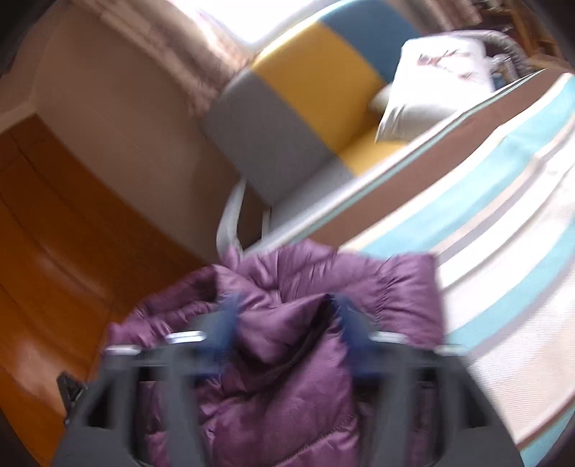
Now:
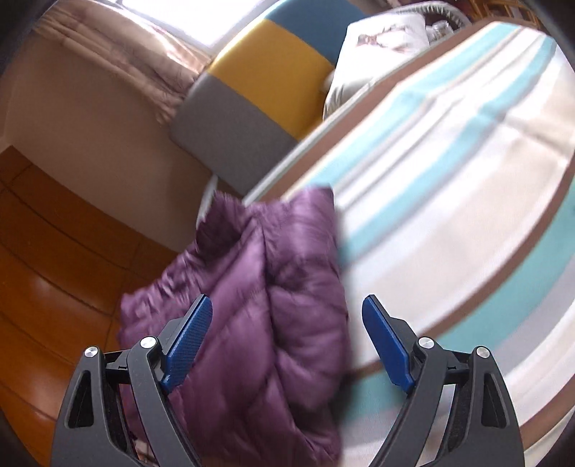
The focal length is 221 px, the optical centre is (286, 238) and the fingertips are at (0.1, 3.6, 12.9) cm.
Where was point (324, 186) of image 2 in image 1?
[431, 256]
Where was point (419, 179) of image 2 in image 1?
[538, 268]
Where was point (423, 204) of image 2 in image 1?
[544, 303]
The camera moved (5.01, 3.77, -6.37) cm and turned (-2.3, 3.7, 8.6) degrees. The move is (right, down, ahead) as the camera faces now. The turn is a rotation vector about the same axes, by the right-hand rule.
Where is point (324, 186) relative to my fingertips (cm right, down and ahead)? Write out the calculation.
In image 1: (431, 256)
Lens distortion: too large to triangulate
Depth ≈ 18.6 cm
Right of the camera = (x - centre x) * depth / focal length = (324 - 286) * 18.6 / 221 = 3.2 cm
Down from the camera = (y - centre y) * depth / focal length = (186 - 238) * 18.6 / 221 = -4.4 cm
From the fingertips = (right, down, depth) - fingertips = (3.2, -4.4, 18.6) - (0.1, 3.6, 12.9) = (3.1, -8.0, 5.7) cm
Between the fingers? no
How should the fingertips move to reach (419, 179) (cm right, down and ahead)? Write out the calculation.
In image 1: (538, 268)
Lens distortion: too large to triangulate
Depth ≈ 13.7 cm
Right of the camera ≈ 9.7 cm
Down from the camera ≈ -4.4 cm
From the fingertips = (right, down, depth) - fingertips = (9.7, -4.4, 13.7) - (0.1, 3.6, 12.9) = (9.6, -8.0, 0.8) cm
Between the fingers? no
